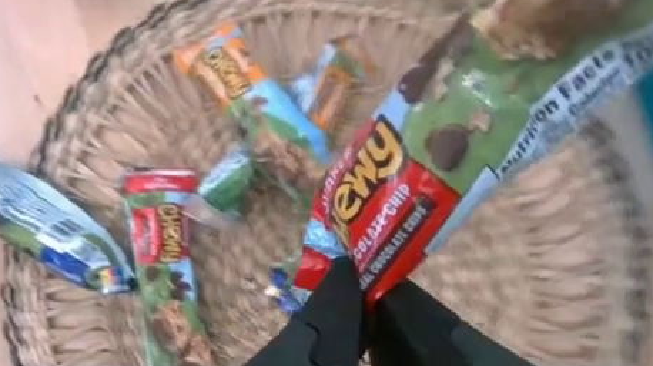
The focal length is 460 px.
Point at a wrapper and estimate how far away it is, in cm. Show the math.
Position in the image: (17, 205)
Endpoints: (20, 247), (56, 191)
Apparent span = sqrt((56 - 20)^2 + (247 - 191)^2) = 67 px
Real span ≈ 3.7 cm
Distance from the camera = focal length * real span / apparent span = 460 * 3.7 / 67 = 25.4 cm
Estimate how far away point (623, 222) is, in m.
0.251
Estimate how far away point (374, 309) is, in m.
0.087
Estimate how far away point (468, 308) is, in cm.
25.9
